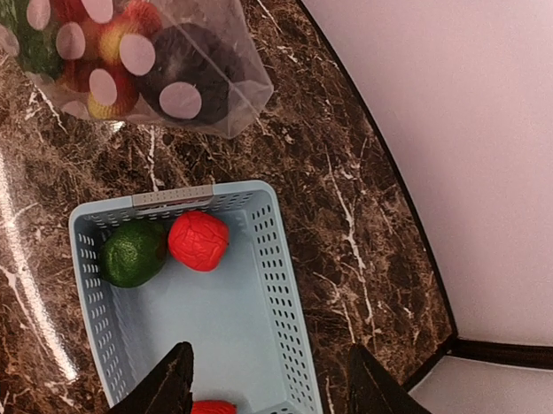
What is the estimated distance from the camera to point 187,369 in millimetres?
87

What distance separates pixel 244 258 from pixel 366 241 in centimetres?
19.5

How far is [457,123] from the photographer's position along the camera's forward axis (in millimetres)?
396

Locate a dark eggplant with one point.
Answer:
(193, 72)

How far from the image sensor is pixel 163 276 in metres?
0.331

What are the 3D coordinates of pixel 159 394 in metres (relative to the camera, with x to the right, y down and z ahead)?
(-0.029, 0.047, 0.061)

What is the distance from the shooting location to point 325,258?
419mm

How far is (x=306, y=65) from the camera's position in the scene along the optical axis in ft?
1.583

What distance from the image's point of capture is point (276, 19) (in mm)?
484

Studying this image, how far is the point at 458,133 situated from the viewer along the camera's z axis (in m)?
0.401

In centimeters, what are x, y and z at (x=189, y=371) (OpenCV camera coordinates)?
(-2.9, 5.5, 8.9)

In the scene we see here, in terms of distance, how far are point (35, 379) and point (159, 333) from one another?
0.179 m

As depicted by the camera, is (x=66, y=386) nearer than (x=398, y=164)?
Yes

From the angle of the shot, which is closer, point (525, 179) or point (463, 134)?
point (525, 179)

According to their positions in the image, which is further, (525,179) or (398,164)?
(398,164)

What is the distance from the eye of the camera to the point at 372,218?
0.466 metres

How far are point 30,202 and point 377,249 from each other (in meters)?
0.495

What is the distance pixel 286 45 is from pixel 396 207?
0.337 m
